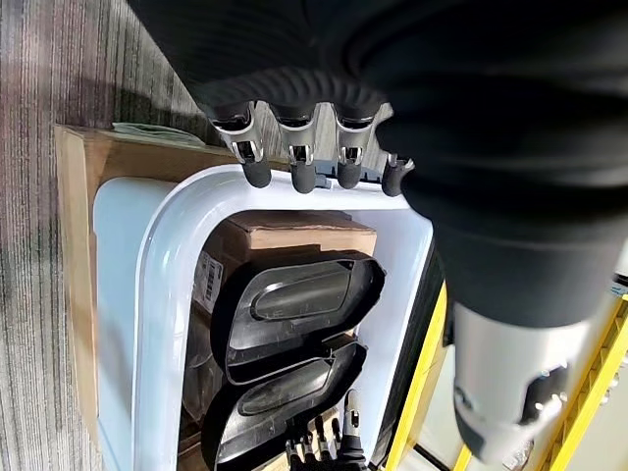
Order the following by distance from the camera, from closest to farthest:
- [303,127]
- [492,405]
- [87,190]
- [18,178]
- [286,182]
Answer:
[492,405] → [303,127] → [286,182] → [87,190] → [18,178]

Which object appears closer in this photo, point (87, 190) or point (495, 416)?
point (495, 416)

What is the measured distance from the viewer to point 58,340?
523mm

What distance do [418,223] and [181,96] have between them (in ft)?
1.47

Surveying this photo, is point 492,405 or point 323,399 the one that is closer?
point 492,405

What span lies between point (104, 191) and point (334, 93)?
0.34 m

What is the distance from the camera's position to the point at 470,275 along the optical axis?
60 millimetres

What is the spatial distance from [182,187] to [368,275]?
1.000 ft

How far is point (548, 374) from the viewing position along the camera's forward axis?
0.205 ft

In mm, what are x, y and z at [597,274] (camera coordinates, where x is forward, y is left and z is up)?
(51, -46, -4)

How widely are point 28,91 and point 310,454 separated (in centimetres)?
59.0

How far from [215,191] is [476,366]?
144 mm

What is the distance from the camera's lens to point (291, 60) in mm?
68

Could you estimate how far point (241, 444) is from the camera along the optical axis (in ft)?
1.12

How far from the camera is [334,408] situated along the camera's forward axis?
448 mm

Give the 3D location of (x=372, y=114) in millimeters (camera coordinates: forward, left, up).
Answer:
(126, -21, 57)

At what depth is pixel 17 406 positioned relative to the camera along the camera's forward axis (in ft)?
1.66

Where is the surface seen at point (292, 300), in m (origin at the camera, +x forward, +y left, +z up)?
(0.335, 0.031, -0.052)

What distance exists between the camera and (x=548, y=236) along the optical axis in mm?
48

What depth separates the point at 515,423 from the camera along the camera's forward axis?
0.07m

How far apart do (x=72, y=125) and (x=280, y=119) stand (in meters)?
0.48

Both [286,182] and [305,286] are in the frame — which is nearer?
[286,182]

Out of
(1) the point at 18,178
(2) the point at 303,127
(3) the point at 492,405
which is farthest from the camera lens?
(1) the point at 18,178
